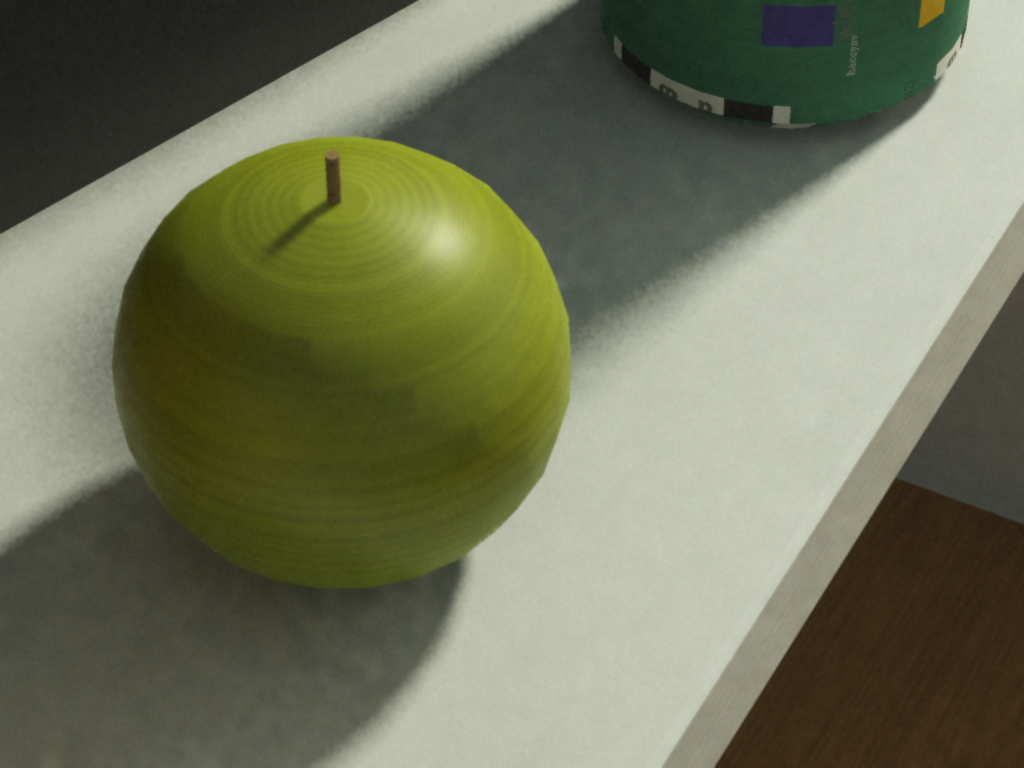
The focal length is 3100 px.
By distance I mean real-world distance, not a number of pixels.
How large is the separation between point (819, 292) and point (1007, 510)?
2.753 feet

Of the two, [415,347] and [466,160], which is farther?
[466,160]

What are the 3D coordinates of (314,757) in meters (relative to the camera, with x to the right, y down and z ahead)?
(-0.035, 0.065, 0.543)

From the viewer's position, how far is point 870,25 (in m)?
0.647

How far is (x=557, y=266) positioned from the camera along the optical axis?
0.638m

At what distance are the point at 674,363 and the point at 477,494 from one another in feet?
0.298

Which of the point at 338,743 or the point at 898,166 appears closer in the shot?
the point at 338,743

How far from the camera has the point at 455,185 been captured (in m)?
0.546

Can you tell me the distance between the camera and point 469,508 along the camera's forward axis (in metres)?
0.538

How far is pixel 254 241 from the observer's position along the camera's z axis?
1.738ft

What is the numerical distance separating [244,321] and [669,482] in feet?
0.348

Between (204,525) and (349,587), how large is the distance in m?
0.029

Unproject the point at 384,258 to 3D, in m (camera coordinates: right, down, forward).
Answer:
(-0.022, -0.021, 0.527)

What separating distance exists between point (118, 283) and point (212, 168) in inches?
1.59

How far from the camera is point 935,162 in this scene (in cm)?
66.2

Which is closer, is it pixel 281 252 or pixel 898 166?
pixel 281 252

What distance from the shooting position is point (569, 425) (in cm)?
60.4

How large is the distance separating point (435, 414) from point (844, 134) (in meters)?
0.177

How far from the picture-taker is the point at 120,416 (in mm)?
555

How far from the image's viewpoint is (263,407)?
20.55 inches

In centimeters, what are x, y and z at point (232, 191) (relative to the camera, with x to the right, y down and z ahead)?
(-4.9, -3.4, 54.2)
